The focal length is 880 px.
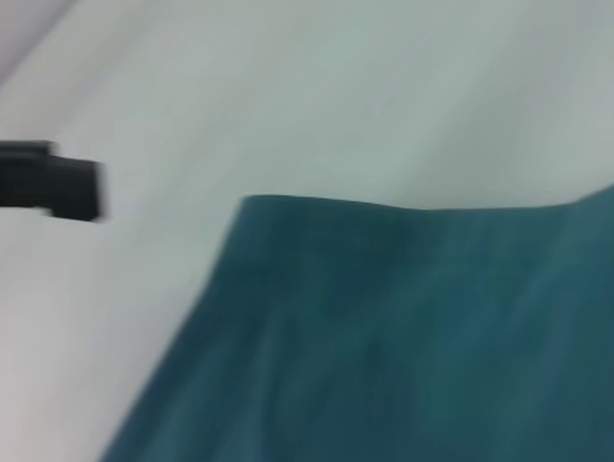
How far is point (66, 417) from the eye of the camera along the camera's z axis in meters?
0.43

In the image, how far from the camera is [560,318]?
11.21 inches

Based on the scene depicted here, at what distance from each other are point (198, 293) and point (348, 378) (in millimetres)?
115

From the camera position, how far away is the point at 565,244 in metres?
0.30

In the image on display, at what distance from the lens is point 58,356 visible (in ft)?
1.52

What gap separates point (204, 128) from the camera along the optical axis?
52.6cm

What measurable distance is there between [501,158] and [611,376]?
119 millimetres

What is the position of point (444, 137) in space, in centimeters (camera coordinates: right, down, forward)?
(6.1, -4.1, 38.5)

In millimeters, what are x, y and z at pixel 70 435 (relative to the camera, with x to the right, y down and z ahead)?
(-107, 92, 414)

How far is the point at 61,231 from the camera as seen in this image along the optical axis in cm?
55.3

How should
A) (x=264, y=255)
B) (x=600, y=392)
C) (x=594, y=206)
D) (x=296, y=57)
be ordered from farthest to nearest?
(x=296, y=57) > (x=264, y=255) > (x=594, y=206) > (x=600, y=392)

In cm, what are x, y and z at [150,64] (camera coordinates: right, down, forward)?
(-11.2, -11.9, 63.6)

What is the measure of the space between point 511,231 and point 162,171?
26.2 centimetres

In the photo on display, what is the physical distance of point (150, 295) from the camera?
17.64 inches

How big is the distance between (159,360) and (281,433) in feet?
0.30

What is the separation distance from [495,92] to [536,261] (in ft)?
0.35

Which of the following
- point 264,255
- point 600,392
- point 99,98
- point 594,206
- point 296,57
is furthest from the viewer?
point 99,98

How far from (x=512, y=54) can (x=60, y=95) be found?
1.405ft

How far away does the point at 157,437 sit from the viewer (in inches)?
14.38

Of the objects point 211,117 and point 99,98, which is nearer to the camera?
point 211,117

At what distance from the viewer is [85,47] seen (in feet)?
2.44

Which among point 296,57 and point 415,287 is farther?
point 296,57
